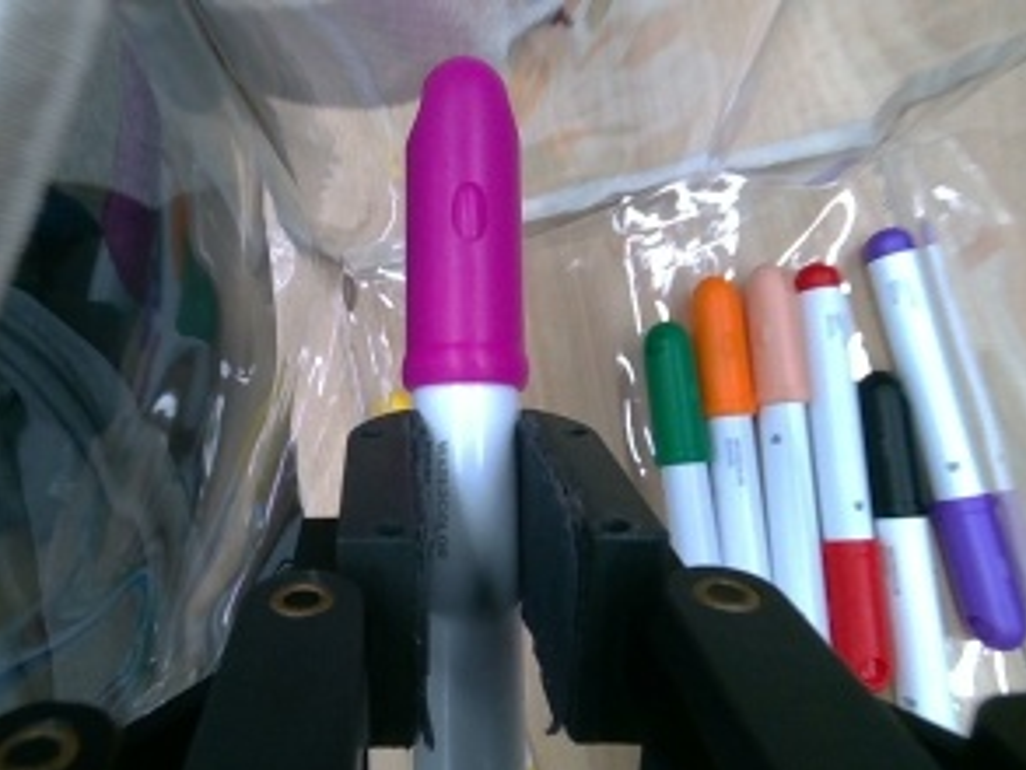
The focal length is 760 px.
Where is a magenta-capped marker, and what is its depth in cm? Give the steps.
Location: (467, 348)
Endpoints: (407, 222), (520, 222)
Span in the image = 520 - 407 = 113 px
Actual span: about 1.8 cm
Depth = focal length * actual span / span in the image = 760 * 1.8 / 113 = 12.1 cm
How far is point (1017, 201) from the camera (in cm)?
25.6
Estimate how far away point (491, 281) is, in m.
0.11
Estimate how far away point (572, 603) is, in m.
0.08
